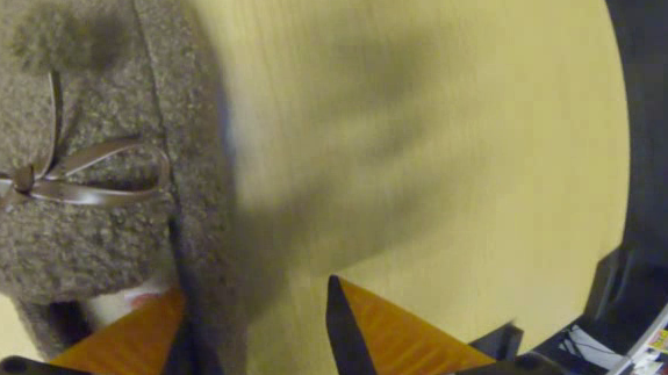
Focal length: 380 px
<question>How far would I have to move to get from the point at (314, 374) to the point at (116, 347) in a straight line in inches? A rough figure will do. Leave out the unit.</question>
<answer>6</answer>
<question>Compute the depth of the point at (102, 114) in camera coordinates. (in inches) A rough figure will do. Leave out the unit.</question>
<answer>3</answer>
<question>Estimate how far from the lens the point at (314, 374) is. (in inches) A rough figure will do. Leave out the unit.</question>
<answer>8</answer>
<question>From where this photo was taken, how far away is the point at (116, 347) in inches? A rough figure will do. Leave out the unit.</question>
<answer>3</answer>
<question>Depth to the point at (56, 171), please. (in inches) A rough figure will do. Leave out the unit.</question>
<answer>3</answer>
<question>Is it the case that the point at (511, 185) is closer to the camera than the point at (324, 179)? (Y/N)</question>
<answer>N</answer>
